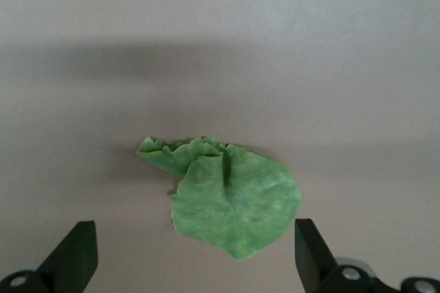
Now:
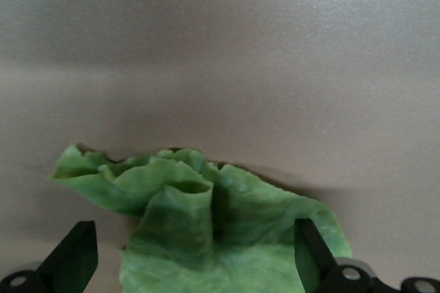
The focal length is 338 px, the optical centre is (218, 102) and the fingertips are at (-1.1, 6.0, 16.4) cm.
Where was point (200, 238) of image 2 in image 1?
[217, 185]
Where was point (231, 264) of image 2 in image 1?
[234, 201]
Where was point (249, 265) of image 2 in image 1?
[244, 202]
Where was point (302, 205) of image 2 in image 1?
[271, 165]
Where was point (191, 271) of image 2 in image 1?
[212, 206]
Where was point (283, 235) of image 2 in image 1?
[262, 184]
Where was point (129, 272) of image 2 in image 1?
[176, 210]
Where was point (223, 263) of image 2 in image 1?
[230, 200]
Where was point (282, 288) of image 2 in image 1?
[262, 214]
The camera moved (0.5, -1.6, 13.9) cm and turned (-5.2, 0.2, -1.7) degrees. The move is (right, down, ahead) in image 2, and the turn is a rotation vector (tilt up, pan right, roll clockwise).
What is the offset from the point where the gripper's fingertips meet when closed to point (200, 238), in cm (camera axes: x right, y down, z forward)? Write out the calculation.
Same point in image 1: (217, 185)
Lens distortion: small
With the camera's turn undone = (217, 185) rotated by (5.2, -0.2, 1.7) degrees = (214, 153)
Parallax in y = 153 - 238 = -85 px
Pixels from centre = 153 - 102 = 51 px
Depth = (focal length * move down - pixels from centre * move ahead) / parallax = (338 * (-1.6) - 51 * 13.9) / (-85) = (-540.8 - 708.9) / (-85) = -1249.7 / (-85) = 14.7 cm
Right of the camera = (x - centre x) * depth / focal length = (200 - 218) * 14.7 / 338 = -0.8 cm
Down from the camera = (y - centre y) * depth / focal length = (238 - 102) * 14.7 / 338 = 5.9 cm
From the fingertips = (right, down, depth) - fingertips = (-0.8, 5.9, 14.7) - (-1.1, 6.0, 16.4) = (0.3, -0.1, -1.7) cm
Would the fingertips close on that exact spot? yes
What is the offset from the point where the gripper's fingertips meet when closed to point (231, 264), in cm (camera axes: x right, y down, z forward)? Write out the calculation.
Same point in image 1: (234, 201)
Lens distortion: small
With the camera's turn undone = (234, 201) rotated by (5.2, -0.2, 1.7) degrees = (230, 169)
Parallax in y = 169 - 264 = -95 px
Pixels from centre = 169 - 102 = 67 px
Depth = (focal length * move down - pixels from centre * move ahead) / parallax = (338 * (-1.6) - 67 * 13.9) / (-95) = (-540.8 - 931.3) / (-95) = -1472.1 / (-95) = 15.5 cm
Right of the camera = (x - centre x) * depth / focal length = (231 - 218) * 15.5 / 338 = 0.6 cm
Down from the camera = (y - centre y) * depth / focal length = (264 - 102) * 15.5 / 338 = 7.4 cm
From the fingertips = (right, down, depth) - fingertips = (0.6, 7.4, 15.5) - (-1.1, 6.0, 16.4) = (1.7, 1.4, -0.9) cm
Would the fingertips close on that exact spot? maybe
